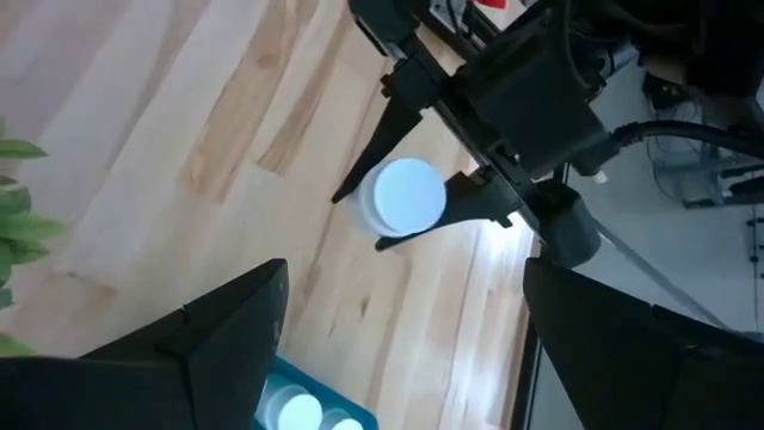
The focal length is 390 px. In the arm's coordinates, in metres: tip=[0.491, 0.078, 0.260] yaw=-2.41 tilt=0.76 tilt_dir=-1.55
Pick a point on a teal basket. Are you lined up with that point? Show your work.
Teal basket: pixel (330, 398)
Spot straight below the gripper: (227, 283)
Error right in the picture: about 0.076 m
Error up in the picture: about -0.092 m
Picture right, in the arm's axes = (cos(yaw), sin(yaw)) = (cos(-2.41), sin(-2.41)) = (-0.744, -0.668)
Picture up, in the arm's axes = (-sin(yaw), cos(yaw)) = (0.668, -0.744)
Move = error right * picture right + error up * picture up = 0.076 * (-0.744, -0.668) + (-0.092) * (0.668, -0.744) = (-0.118, 0.018) m
New position = tip + move = (0.491, 0.078) + (-0.118, 0.018) = (0.373, 0.096) m
Length of the move = sqrt((-0.118)^2 + 0.018^2) = 0.119 m
Lined up (within 0.02 m)? 0.119 >= 0.02, so no
